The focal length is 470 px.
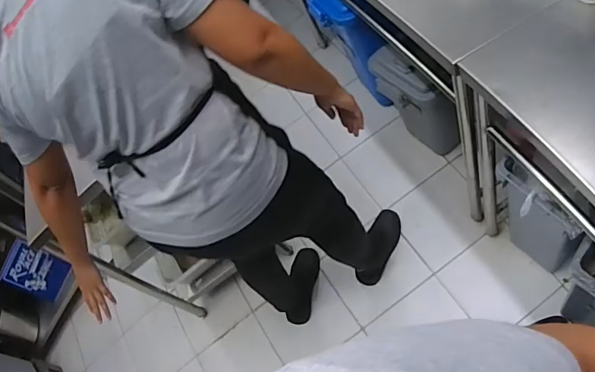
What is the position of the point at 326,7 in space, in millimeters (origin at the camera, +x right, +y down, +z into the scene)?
(70, -593, 1479)

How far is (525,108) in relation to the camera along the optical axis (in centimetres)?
73.1

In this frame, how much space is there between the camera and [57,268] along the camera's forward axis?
6.415 ft

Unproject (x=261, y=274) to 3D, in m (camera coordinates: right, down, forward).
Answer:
(-0.115, 0.269, 1.424)

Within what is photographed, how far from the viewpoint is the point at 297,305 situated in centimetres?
161.6

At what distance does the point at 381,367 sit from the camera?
0.17 m

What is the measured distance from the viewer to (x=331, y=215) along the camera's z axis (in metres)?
1.16

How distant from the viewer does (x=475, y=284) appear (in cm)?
142.5

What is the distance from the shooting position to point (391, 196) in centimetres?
168.5

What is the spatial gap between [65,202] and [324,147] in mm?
1219

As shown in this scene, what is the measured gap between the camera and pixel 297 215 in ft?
3.52

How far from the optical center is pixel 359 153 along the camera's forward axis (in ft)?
6.04

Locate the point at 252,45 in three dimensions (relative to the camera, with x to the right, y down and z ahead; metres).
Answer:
(-0.073, -0.202, 0.659)
